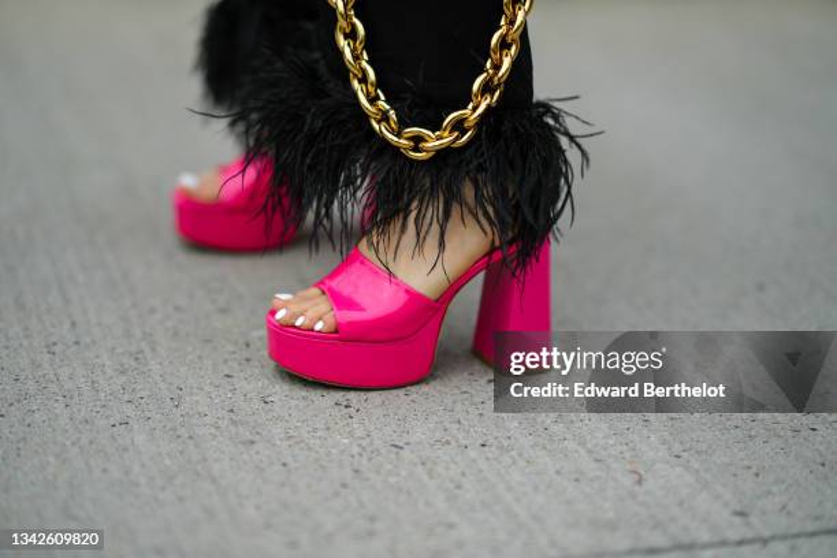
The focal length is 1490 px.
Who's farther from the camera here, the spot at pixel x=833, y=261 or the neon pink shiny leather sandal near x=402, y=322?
the spot at pixel x=833, y=261
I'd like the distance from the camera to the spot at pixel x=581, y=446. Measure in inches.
~41.8 in
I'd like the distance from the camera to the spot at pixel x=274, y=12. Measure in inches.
~54.2 in
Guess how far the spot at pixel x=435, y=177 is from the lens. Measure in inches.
~43.7 in
